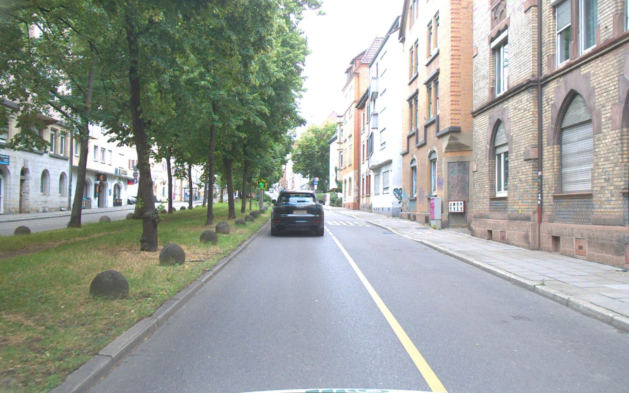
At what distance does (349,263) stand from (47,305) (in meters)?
6.83

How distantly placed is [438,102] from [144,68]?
1778 cm

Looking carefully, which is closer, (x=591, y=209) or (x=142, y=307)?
(x=142, y=307)

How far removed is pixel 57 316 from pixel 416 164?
25468 mm

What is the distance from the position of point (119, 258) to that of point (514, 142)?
474 inches

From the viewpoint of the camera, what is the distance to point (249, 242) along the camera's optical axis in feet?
52.9

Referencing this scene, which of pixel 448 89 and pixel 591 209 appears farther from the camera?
pixel 448 89

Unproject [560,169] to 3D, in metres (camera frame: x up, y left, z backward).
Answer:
(0.61, -6.50, -14.30)

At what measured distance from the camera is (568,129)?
46.1 feet

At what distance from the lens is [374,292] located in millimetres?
8353

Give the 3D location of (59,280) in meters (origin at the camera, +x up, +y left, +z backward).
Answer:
(-1.21, 3.79, -7.71)

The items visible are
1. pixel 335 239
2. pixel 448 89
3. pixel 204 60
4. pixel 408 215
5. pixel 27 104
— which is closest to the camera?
pixel 204 60

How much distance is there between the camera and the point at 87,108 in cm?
1996

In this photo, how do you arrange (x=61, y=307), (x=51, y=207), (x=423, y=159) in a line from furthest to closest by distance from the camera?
(x=51, y=207), (x=423, y=159), (x=61, y=307)

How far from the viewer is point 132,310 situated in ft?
20.3

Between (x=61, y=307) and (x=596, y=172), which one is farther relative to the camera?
(x=596, y=172)

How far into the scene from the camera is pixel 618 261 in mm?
11398

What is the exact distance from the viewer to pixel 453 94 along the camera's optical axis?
76.8 feet

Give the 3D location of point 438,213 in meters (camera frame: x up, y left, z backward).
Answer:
(-0.87, -5.48, -24.41)

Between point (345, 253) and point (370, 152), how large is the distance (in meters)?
31.6

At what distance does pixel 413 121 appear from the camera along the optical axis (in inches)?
1217

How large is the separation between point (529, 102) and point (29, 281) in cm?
1348

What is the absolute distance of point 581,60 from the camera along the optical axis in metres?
13.0
